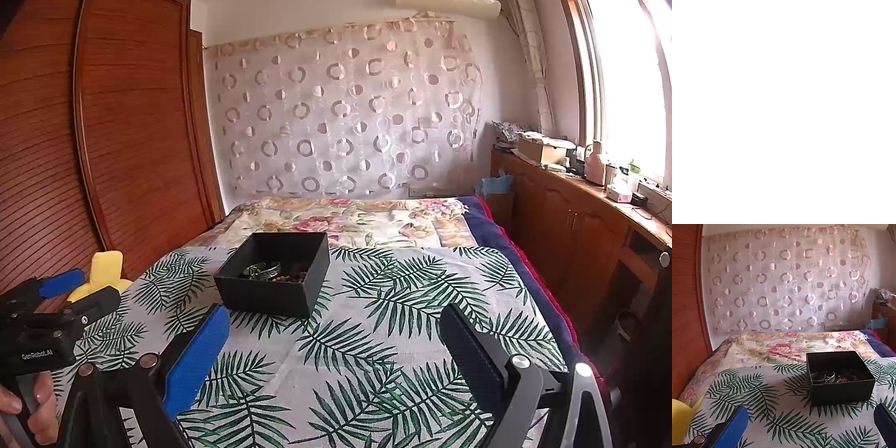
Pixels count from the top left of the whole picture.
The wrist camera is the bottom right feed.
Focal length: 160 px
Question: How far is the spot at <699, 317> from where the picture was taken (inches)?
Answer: Approximately 45.1 inches.

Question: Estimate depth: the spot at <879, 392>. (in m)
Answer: 0.284 meters from the camera.

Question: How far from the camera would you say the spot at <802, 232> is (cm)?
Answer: That's 176.6 centimeters.

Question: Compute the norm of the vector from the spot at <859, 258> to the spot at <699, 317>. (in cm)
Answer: About 205.5 centimeters apart.

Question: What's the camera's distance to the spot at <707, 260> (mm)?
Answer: Roughly 1863 millimeters from the viewpoint.

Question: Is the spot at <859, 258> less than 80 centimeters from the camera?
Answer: No

